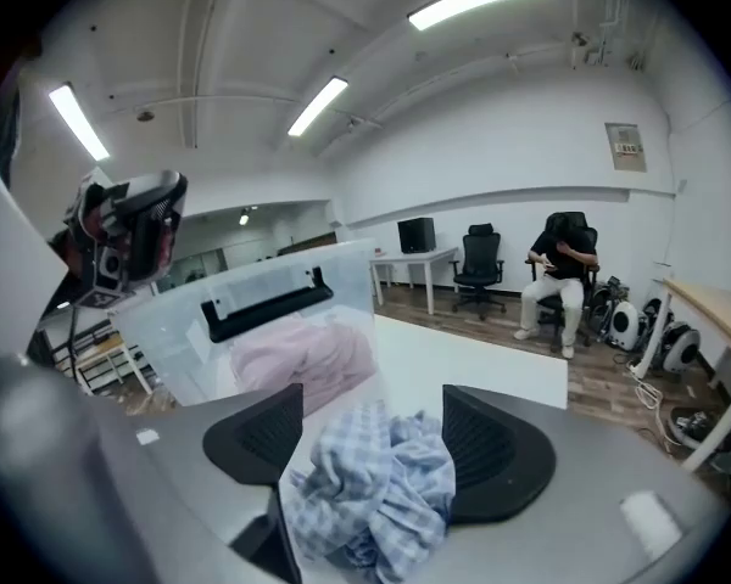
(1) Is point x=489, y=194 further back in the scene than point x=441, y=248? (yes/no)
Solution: No
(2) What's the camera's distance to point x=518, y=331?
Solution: 1.44 m
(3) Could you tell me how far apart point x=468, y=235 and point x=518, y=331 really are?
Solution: 1.48 m
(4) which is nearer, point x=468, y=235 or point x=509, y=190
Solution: Point x=509, y=190
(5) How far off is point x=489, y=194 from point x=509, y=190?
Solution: 0.28 m
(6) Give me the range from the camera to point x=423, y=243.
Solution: 2.47 m
